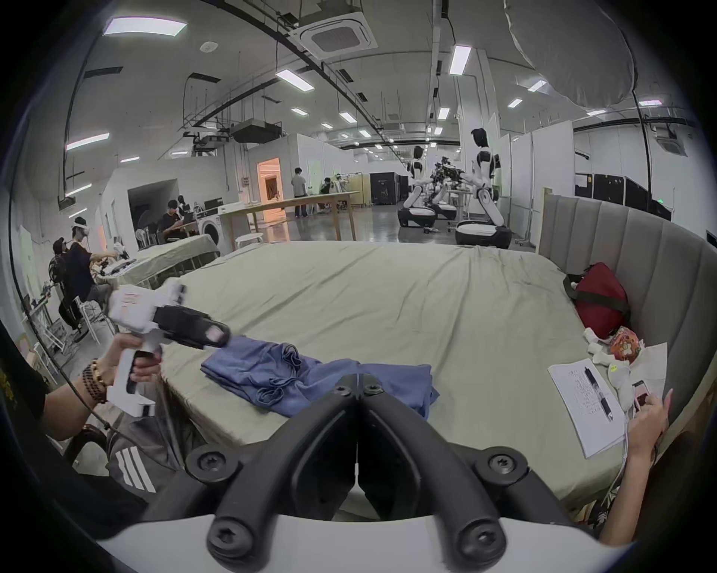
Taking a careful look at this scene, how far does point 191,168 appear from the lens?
5.004 meters

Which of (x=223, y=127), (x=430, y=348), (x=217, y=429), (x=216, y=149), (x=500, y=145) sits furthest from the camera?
(x=216, y=149)

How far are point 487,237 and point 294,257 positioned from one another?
2.147 meters

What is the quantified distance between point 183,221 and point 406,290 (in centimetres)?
400.0

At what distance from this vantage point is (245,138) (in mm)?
5280

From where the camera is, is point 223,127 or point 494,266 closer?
point 494,266

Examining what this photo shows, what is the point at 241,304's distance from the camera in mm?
622

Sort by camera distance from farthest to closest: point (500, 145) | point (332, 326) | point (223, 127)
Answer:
point (223, 127)
point (500, 145)
point (332, 326)

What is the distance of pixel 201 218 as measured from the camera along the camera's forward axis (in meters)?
2.449

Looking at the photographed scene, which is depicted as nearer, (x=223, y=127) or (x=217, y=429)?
(x=217, y=429)

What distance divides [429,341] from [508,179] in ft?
14.361

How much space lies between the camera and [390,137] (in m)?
7.175

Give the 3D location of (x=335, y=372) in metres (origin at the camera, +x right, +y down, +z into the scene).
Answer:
(-0.039, 0.145, 0.337)

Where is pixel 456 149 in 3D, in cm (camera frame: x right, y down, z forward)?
(382.6, -541.6, 661.6)

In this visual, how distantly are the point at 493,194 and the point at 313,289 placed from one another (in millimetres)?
2524

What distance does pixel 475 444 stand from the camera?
0.213 meters

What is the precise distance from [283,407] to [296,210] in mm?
7593

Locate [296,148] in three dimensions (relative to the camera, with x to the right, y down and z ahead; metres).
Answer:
(-2.116, -4.726, 6.036)

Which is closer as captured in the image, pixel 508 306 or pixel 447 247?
pixel 508 306

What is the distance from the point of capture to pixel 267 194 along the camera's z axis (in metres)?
7.088

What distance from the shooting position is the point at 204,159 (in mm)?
5373

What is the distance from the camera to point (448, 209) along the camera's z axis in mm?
4337

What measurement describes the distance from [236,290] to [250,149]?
8.509 metres
